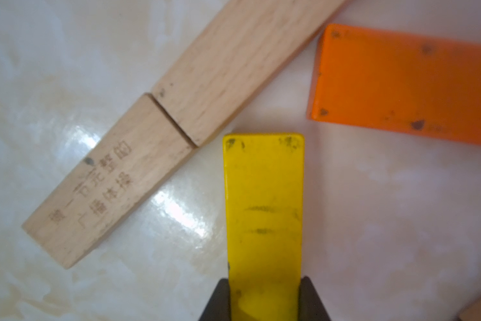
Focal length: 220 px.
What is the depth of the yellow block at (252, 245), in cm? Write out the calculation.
Physical span ≈ 2.9 cm
Opposite edges: (226, 245), (301, 245)
Span in the image = 301 - 226 = 75 px
Depth = focal length · physical span / span in the image = 220 · 2.9 / 75 = 8.5 cm
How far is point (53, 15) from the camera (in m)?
0.084
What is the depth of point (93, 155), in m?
0.080
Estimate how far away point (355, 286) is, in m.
0.104
